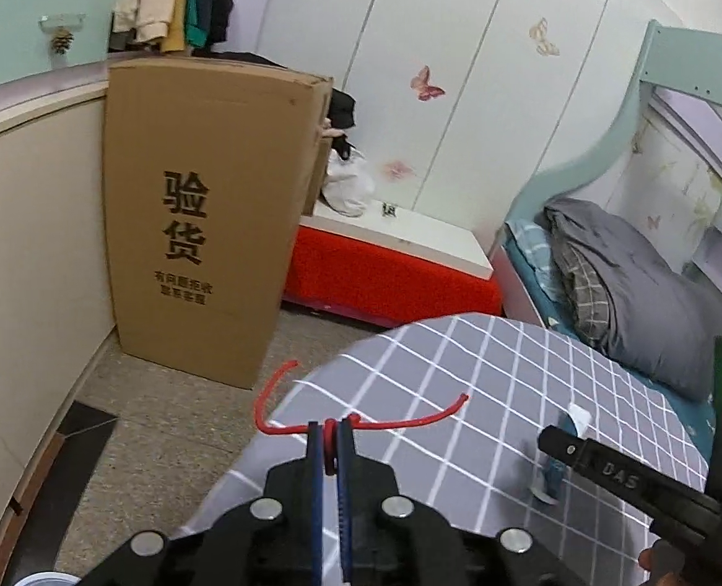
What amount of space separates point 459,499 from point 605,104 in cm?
164.9

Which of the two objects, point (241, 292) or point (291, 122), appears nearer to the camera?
point (291, 122)

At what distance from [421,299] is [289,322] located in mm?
474

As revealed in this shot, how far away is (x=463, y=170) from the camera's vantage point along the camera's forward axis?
140.7cm

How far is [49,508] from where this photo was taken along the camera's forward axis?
0.55 m

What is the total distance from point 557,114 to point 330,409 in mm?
1517

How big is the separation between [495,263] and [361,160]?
692 millimetres

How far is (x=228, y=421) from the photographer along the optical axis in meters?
0.94

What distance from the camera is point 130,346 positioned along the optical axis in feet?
3.21

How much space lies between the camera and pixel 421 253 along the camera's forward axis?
1.26m

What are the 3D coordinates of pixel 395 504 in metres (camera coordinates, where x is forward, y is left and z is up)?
(0.074, -0.008, -0.045)

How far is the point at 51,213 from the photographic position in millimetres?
558

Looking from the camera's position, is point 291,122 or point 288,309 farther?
point 288,309

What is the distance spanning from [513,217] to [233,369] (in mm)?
1213

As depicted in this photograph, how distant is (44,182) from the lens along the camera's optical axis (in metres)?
0.51

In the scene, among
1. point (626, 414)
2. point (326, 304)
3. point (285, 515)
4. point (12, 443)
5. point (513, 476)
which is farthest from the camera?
point (326, 304)

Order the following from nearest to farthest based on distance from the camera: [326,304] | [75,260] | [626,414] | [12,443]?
1. [626,414]
2. [12,443]
3. [75,260]
4. [326,304]

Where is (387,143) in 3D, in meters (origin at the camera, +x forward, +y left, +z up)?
(1.359, -0.109, 0.562)

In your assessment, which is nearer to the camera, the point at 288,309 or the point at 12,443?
the point at 12,443

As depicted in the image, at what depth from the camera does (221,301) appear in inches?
34.90

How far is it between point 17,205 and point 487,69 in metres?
1.44

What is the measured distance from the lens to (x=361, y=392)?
237 millimetres

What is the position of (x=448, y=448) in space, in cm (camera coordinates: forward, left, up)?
(22.0, -5.7, -9.6)
